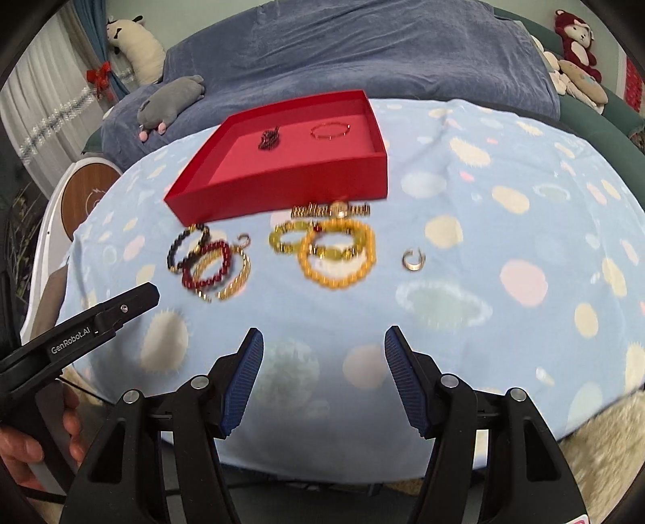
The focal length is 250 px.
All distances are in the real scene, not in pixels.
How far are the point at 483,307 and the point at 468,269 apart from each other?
33 mm

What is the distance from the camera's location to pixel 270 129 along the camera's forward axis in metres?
0.39

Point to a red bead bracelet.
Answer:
(224,264)

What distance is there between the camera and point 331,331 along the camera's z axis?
0.551 feet

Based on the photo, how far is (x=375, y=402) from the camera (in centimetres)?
13.5

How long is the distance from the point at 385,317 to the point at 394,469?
0.336 feet

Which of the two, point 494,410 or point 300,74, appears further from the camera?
point 300,74

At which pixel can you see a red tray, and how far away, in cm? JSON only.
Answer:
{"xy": [281, 186], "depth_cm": 22.3}

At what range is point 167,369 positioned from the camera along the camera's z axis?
0.17 m

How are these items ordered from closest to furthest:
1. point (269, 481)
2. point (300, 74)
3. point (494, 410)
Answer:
point (494, 410), point (269, 481), point (300, 74)

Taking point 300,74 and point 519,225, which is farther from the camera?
point 300,74

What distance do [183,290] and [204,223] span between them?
0.296 ft

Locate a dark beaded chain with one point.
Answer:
(269, 138)

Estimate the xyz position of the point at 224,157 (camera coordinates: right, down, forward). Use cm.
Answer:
(-16.4, -18.7, 35.8)

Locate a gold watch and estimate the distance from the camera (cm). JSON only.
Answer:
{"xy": [331, 210], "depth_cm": 23.0}

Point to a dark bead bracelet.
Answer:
[177,250]

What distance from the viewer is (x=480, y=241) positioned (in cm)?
18.3

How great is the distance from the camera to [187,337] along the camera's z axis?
184 millimetres

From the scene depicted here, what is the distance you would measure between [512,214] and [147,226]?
46.2cm

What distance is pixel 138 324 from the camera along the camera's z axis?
0.20m

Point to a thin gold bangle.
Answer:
(329, 130)

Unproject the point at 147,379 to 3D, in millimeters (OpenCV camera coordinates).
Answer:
(-156, 96, 166)

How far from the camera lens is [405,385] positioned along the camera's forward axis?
0.284 ft
